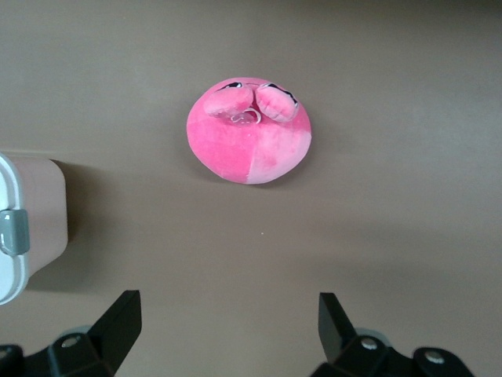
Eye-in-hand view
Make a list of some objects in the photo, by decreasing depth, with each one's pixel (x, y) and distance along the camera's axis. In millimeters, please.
plastic food container: [34, 222]; 465 mm
pink plush toy: [245, 130]; 406 mm

